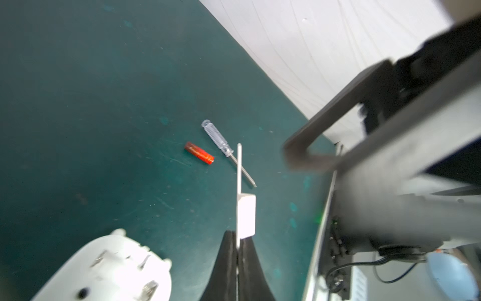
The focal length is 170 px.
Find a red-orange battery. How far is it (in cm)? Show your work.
Position in the image: (193, 148)
Opposite edges: (185, 144), (213, 161)
Apparent span = sqrt((213 - 185)^2 + (161 - 144)^2) = 33 px
True span ≈ 5.0 cm
Depth = focal length * true span / apparent span = 170 * 5.0 / 33 = 25.8 cm
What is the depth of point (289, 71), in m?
0.527
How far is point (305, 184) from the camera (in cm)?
37.8
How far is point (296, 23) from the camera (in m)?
0.453
